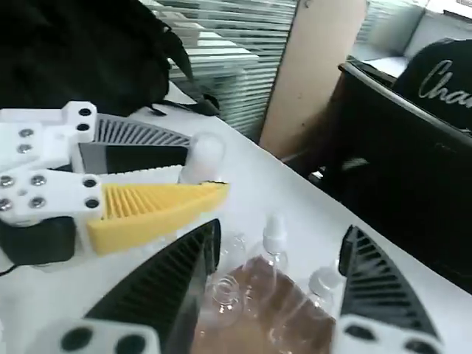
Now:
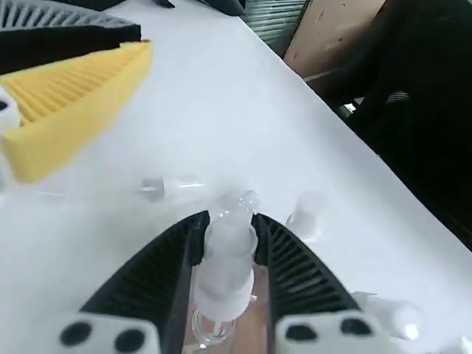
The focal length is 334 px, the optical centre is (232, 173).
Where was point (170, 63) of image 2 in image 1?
hidden
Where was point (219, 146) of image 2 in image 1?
hidden
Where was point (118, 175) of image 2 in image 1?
hidden
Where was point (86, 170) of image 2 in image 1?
hidden
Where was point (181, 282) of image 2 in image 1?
on the gripper
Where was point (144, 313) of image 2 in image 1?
on the gripper
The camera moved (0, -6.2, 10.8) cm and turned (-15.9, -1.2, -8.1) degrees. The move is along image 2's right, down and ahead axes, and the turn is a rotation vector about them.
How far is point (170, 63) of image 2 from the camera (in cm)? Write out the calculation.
Same point in image 1: hidden, so can't triangulate
Depth by eye ≈ 47.0 cm
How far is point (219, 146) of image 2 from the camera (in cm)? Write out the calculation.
Same point in image 1: hidden, so can't triangulate
Depth by eye ≈ 40.6 cm
